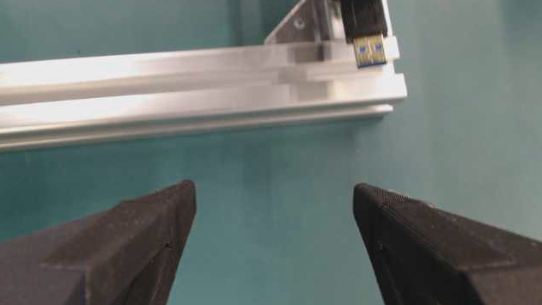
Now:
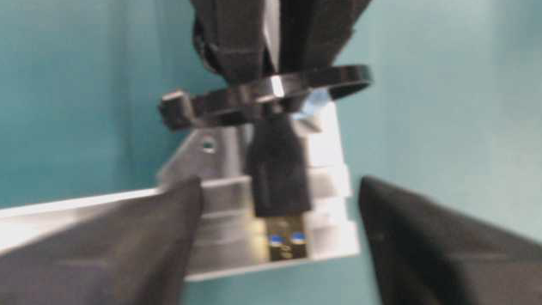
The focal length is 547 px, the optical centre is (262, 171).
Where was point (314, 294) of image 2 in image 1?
[373, 155]
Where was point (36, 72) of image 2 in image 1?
out of view
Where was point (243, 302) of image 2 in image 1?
[319, 158]
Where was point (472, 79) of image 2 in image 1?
[484, 9]
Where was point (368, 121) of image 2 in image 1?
[409, 33]
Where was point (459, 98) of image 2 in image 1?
[475, 21]
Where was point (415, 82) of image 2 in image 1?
[442, 8]
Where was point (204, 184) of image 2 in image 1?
[298, 45]
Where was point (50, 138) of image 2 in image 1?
[178, 30]
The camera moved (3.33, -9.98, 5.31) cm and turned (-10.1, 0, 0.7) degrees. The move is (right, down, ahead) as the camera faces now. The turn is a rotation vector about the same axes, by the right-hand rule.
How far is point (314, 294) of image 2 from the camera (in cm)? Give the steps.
In image 1: (373, 155)
Lens distortion: small
Without the rotation = (373, 155) rotated by (10.1, 0, -0.7) degrees = (375, 56)
Shift in y = 56 − 294 = -238 px
Pixels from centre = 56 − 171 = -115 px
Depth = (focal length × move down − pixels from centre × move ahead) / shift = (547 × (-9.98) − (-115) × 5.31) / (-238) = (-5459.06 − (-610.65)) / (-238) = -4848.41 / (-238) = 20.4 cm
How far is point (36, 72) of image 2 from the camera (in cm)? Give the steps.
In image 1: out of view, so can't triangulate
Depth by eye ≈ 19.2 cm
